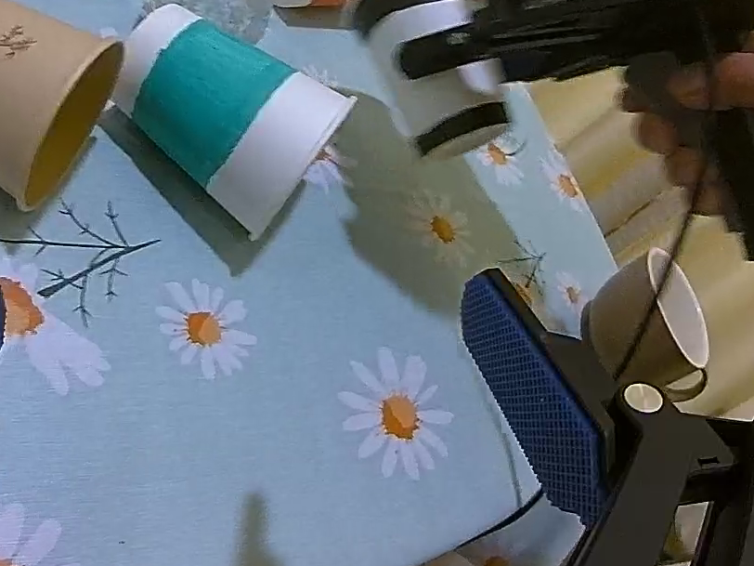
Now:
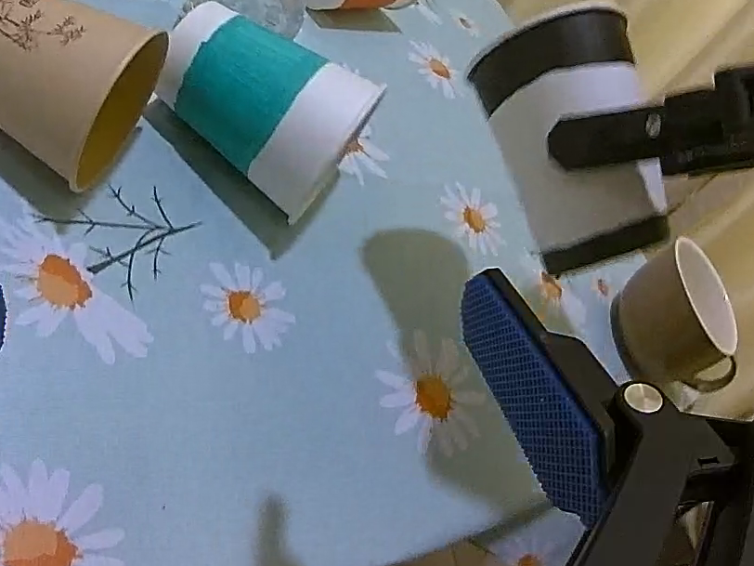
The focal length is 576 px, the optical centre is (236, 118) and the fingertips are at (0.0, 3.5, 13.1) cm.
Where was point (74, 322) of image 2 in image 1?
[25, 350]
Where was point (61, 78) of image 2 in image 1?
[8, 91]
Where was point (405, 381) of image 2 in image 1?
[370, 402]
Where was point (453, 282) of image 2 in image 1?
[420, 296]
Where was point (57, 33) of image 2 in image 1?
[2, 45]
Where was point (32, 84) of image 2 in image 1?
out of view
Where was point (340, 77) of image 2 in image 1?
[307, 88]
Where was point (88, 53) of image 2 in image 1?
[37, 64]
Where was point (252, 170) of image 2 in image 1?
[212, 184]
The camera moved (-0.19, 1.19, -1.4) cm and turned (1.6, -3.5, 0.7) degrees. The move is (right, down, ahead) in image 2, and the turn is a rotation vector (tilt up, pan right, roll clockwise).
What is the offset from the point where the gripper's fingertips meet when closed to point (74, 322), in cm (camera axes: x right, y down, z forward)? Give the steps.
Match in image 1: (25, 350)
Lens distortion: too large to triangulate
Depth ≈ 19.2 cm
Right of the camera ≈ -5.8 cm
Down from the camera ≈ 7.3 cm
Offset = (right, down, depth) - fingertips = (-5.8, 7.3, 19.2) - (0.0, 3.5, 13.1) = (-5.8, 3.8, 6.1) cm
If I closed now, would that point be between the fingertips? no
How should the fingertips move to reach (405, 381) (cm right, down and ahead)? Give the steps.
Match in image 1: (370, 402)
Lens distortion: too large to triangulate
Depth ≈ 23.6 cm
Right of the camera ≈ 7.8 cm
Down from the camera ≈ 12.1 cm
Offset = (right, down, depth) - fingertips = (7.8, 12.1, 23.6) - (0.0, 3.5, 13.1) = (7.8, 8.6, 10.5) cm
If I closed now, would that point be between the fingertips? no
